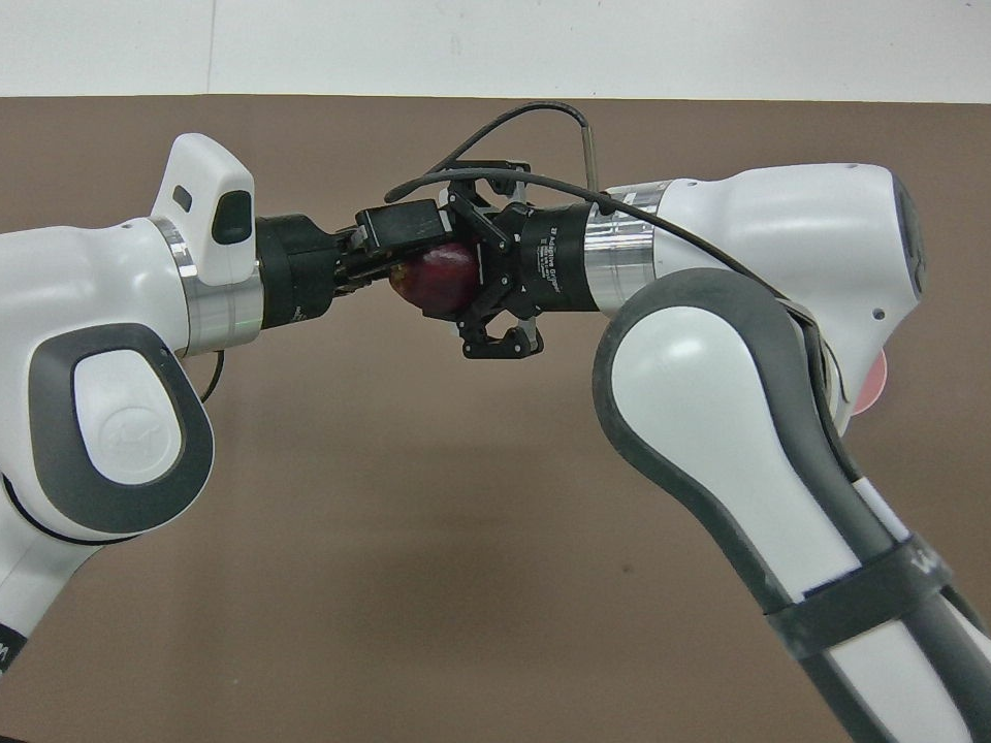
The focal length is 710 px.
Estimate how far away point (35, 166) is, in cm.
92.1
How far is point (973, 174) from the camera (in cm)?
92.6
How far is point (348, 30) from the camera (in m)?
0.95
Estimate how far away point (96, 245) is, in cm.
39.6
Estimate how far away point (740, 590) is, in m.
0.85
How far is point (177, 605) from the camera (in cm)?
82.4
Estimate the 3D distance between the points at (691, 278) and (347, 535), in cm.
64.0
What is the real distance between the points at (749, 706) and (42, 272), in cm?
82.9
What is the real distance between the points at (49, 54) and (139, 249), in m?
0.75
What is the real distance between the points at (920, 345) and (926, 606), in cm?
72.4
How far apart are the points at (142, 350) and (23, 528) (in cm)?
16.0
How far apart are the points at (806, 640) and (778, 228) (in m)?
0.21
